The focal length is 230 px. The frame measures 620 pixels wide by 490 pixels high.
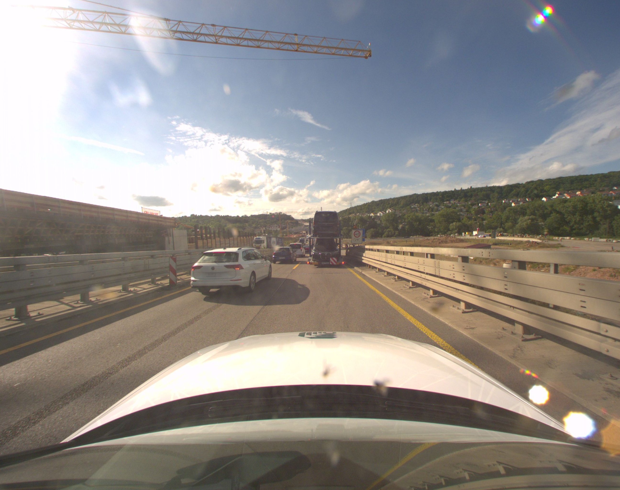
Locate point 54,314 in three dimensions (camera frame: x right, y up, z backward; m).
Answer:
(-5.75, -1.55, -5.13)

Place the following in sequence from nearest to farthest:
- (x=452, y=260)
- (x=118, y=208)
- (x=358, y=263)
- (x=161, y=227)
(x=452, y=260) < (x=358, y=263) < (x=118, y=208) < (x=161, y=227)

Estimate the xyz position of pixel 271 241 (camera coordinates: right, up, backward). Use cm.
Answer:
(-1157, 67, -6249)

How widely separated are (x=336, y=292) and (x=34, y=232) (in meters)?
28.7

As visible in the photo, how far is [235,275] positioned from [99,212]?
2690cm

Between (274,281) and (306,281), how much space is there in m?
1.35

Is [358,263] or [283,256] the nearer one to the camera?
[358,263]

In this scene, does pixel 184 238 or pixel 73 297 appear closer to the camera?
pixel 73 297

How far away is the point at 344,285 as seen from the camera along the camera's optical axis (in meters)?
8.56

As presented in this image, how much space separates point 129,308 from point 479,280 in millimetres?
7893

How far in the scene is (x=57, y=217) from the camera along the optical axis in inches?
825

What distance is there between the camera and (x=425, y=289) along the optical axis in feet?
22.7

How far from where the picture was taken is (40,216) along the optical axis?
19735 millimetres

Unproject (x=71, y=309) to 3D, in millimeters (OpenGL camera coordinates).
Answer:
(-5830, -1561, -5566)

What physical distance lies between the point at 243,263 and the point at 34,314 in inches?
177

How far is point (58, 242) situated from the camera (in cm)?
2271

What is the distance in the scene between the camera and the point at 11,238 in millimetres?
19239

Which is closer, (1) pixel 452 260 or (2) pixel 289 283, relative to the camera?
(1) pixel 452 260

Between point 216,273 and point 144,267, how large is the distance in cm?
366

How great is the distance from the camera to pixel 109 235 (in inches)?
1099

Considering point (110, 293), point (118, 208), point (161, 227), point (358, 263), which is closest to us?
point (110, 293)

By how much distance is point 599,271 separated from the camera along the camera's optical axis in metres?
31.9

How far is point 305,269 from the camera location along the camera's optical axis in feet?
46.8
